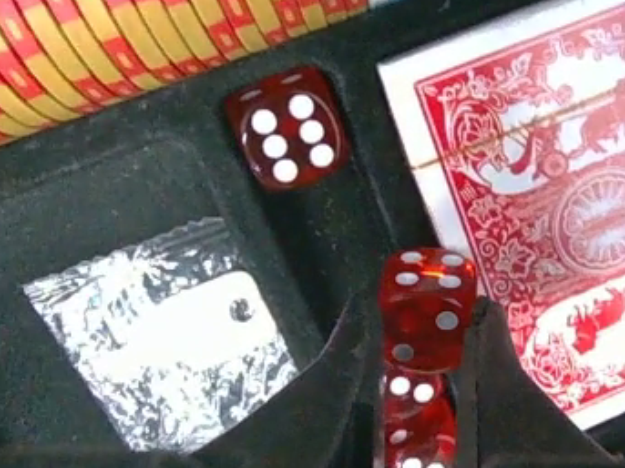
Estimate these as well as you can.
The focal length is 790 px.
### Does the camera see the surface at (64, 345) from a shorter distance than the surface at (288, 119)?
No

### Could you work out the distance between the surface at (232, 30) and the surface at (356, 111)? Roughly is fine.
3 cm

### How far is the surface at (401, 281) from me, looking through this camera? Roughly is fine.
14 cm

